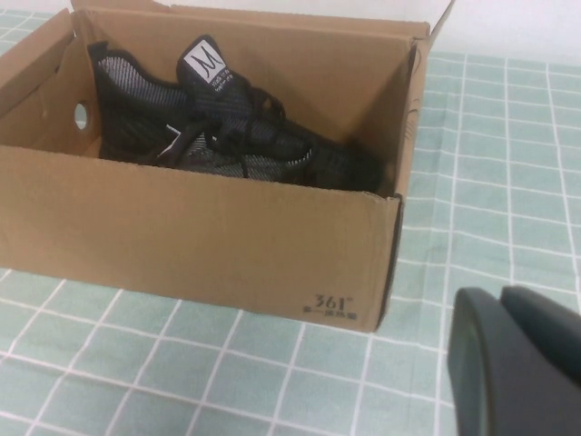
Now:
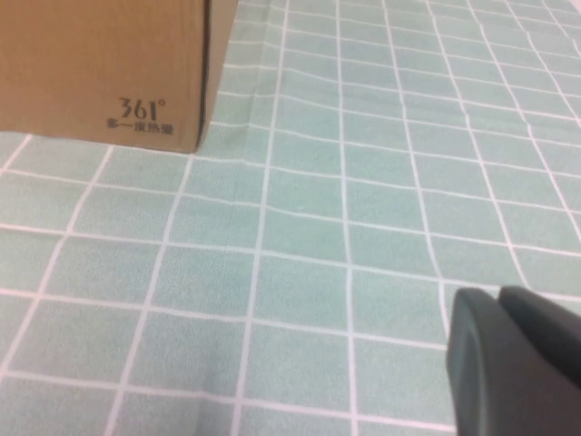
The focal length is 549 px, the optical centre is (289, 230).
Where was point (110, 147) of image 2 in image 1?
[303, 324]
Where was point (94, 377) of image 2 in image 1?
out of view
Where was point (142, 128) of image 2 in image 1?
[331, 314]
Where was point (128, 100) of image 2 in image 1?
[322, 296]
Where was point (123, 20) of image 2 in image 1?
[325, 252]
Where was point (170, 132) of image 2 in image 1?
[354, 318]
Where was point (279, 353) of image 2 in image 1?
out of view
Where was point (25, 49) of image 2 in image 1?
[247, 265]
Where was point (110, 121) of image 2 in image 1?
[305, 308]
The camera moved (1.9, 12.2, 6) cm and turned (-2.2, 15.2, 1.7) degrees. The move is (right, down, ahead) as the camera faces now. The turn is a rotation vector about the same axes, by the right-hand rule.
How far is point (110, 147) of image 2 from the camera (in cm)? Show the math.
In image 1: (303, 324)
Lens distortion: small
Without the rotation = (303, 324) rotated by (2.2, -15.2, -1.7) degrees = (158, 306)
Disparity in y = 306 − 147 = 159 px
Pixels from centre = 306 − 230 = 76 px
Depth = (focal length × move down − pixels from centre × move ahead) / disparity = (549 × 12.2 − 76 × 6) / 159 = (6697.8 − 456) / 159 = 6241.8 / 159 = 39.3 cm
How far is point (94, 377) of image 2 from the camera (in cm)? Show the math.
In image 1: out of view, so can't triangulate
Depth ≈ 27.1 cm
